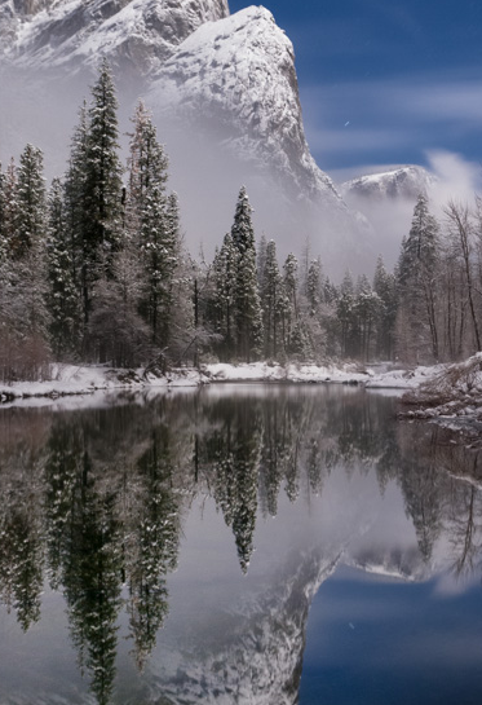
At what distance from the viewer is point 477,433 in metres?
23.8

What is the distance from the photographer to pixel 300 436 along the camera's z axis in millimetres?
22286

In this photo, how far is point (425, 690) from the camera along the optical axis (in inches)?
204

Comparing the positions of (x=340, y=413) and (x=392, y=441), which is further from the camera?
(x=340, y=413)

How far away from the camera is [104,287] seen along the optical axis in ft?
161

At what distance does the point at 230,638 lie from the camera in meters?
6.09

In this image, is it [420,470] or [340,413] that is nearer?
[420,470]

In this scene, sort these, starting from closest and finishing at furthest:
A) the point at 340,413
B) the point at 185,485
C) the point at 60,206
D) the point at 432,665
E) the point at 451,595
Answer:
the point at 432,665
the point at 451,595
the point at 185,485
the point at 340,413
the point at 60,206

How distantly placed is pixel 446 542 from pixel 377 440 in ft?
40.2

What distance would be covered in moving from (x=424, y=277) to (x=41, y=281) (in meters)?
33.1

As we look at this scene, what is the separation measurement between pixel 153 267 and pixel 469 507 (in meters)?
41.5

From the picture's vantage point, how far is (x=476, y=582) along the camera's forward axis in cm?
761

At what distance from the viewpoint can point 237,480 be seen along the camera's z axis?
1401cm

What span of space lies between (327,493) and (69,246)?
47521mm

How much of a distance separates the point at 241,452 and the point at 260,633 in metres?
11.8

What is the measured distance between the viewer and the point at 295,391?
180ft

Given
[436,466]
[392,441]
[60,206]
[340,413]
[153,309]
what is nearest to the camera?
[436,466]

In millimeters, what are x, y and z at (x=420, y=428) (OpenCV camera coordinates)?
(6869, 2881, 25997)

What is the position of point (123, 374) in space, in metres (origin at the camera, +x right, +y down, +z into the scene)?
(-8.38, 1.50, 49.42)

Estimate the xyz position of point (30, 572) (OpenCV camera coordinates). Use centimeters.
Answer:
(-236, 246, 794)

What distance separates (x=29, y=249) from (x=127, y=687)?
164ft

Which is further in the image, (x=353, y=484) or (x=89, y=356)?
(x=89, y=356)

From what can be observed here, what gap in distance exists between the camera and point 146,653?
5.78 metres
